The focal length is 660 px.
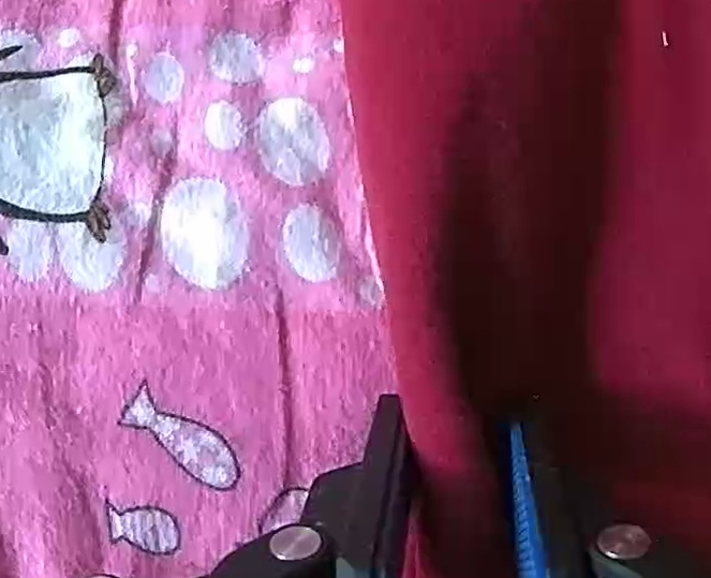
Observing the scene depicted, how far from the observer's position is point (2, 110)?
132 mm

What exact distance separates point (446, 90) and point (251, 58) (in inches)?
1.99

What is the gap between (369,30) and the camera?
13.7 cm

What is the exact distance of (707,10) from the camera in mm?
155

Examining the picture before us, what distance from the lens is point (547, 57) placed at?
0.458 ft

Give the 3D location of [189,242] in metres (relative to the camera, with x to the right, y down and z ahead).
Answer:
(-0.035, -0.009, 0.135)

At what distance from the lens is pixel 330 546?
0.08 metres

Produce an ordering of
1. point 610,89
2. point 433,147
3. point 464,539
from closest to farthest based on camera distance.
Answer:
point 464,539 < point 433,147 < point 610,89

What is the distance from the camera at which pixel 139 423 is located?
0.402ft

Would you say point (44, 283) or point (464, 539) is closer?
point (464, 539)

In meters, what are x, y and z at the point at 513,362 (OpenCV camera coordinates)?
(0.029, 0.014, 0.121)

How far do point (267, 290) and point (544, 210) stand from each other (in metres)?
0.06

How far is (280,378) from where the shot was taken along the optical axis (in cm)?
13.0

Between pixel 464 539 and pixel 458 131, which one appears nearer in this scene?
pixel 464 539

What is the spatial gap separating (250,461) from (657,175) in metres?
0.11

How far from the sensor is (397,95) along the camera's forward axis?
0.426 feet

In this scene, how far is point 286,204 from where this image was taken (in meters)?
0.14

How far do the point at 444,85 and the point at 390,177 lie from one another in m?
0.02

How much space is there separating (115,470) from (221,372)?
0.03 metres

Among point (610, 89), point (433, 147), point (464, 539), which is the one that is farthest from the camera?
point (610, 89)

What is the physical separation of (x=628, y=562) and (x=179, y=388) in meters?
0.09

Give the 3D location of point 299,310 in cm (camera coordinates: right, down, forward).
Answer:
(-1.1, 0.4, 13.5)

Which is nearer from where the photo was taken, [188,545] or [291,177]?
[188,545]
